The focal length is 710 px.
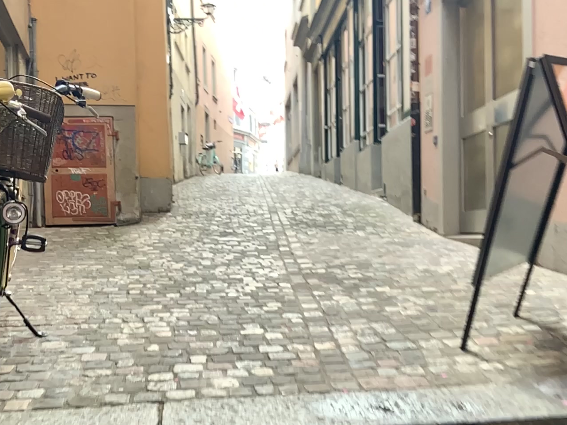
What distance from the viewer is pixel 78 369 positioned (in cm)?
258

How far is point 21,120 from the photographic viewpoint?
2.31 meters

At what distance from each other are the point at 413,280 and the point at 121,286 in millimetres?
1763

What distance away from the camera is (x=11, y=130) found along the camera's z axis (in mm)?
2323

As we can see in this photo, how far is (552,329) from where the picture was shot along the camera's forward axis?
311cm

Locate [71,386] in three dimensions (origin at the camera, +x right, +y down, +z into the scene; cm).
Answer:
(-73, 60, 239)

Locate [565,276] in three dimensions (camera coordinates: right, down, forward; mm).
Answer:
(1625, 372, 4107)

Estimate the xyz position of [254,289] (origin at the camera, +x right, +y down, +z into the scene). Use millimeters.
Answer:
(-172, 452, 4111)

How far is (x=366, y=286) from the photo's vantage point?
4172mm

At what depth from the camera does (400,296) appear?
3902 mm

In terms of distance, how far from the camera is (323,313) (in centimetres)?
354

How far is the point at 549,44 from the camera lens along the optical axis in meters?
4.53

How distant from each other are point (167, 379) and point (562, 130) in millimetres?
1705

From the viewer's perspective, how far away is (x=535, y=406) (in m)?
2.18

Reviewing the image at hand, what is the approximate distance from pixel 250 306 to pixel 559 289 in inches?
65.9
